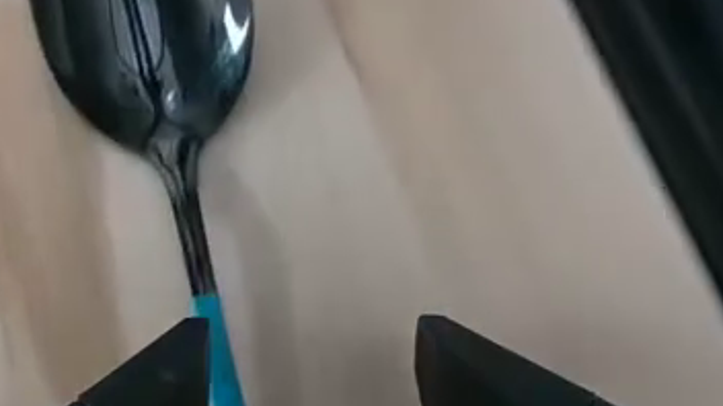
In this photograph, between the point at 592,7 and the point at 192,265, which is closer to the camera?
the point at 192,265

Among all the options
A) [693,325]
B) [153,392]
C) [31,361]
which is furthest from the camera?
[693,325]

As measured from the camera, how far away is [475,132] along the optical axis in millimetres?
149

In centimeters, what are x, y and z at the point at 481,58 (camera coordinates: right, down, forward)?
(2.6, -3.2, 15.5)

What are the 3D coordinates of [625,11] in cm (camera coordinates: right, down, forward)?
(6.0, -4.4, 16.7)

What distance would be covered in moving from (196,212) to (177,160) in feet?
0.037

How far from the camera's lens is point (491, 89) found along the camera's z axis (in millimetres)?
153

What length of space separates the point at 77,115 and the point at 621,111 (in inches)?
4.70

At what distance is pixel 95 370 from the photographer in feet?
0.392

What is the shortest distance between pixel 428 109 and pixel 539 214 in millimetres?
32

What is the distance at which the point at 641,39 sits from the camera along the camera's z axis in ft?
0.543

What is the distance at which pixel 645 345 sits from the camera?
14.2 centimetres

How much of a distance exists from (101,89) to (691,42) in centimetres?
13.5

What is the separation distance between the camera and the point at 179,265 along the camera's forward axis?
0.129m

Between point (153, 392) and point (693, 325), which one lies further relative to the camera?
point (693, 325)

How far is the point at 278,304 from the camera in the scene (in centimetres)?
13.0

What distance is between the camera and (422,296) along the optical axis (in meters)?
0.136

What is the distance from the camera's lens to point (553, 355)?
0.452ft

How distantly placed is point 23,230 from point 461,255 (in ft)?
0.291

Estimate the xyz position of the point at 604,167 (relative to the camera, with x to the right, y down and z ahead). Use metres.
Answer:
(0.051, -0.007, 0.153)

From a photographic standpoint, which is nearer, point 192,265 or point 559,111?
point 192,265

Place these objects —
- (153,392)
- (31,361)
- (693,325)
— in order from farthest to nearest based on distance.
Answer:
(693,325), (31,361), (153,392)

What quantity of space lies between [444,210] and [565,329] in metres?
0.034
